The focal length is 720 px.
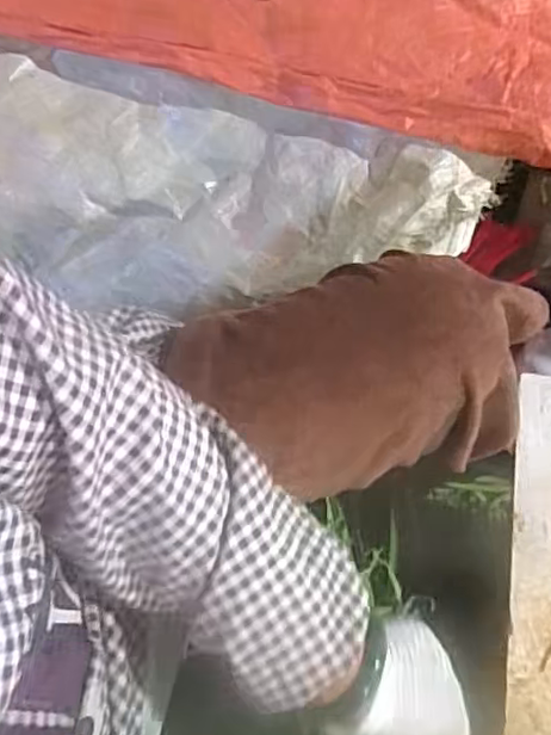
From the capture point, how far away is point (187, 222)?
2.132ft

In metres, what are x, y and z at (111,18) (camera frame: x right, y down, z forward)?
(-0.149, -0.319, 0.627)

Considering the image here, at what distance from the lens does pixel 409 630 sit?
1.679 feet

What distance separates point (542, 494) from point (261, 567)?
304 millimetres

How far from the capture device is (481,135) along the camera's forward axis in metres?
0.591

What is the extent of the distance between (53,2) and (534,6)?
1.530ft

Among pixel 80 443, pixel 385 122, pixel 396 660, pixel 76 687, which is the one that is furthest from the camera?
pixel 385 122

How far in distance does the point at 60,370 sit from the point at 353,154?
1.307 feet

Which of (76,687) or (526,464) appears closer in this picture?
(76,687)

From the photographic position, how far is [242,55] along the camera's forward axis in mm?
614

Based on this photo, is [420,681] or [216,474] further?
[420,681]

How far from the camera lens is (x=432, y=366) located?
1.517ft

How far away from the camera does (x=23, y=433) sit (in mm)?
329

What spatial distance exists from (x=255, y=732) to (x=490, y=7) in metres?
0.656

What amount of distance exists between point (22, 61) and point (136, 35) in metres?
0.111

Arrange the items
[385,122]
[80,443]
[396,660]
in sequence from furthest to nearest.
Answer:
1. [385,122]
2. [396,660]
3. [80,443]

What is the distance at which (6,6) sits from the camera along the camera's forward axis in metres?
0.636

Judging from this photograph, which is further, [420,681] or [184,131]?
[184,131]

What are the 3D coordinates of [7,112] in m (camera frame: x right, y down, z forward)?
(-0.246, -0.237, 0.652)

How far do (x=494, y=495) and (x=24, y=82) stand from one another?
2.244ft

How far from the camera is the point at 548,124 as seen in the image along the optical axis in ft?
1.902

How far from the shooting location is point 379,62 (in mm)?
611

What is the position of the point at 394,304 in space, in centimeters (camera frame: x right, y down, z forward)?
(7.8, -4.3, 46.5)
